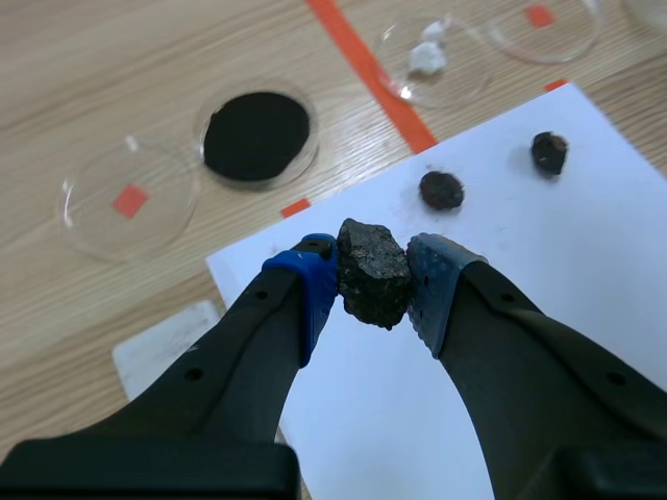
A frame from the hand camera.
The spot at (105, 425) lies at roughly 2.6 in from the camera.
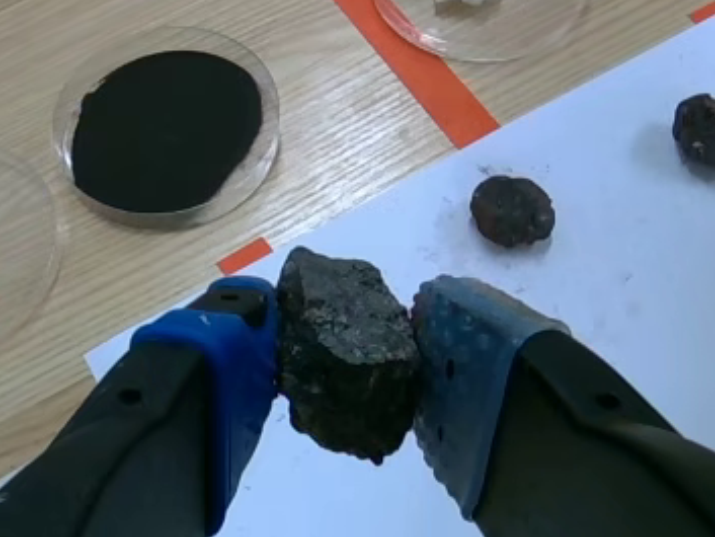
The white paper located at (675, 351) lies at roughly 10.9 in from the camera.
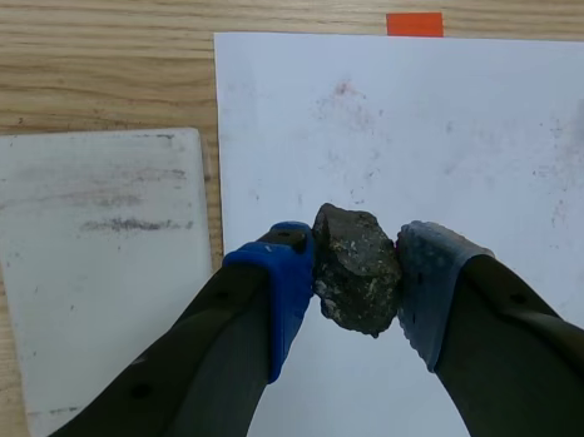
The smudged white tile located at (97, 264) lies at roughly 6.3 in from the camera.
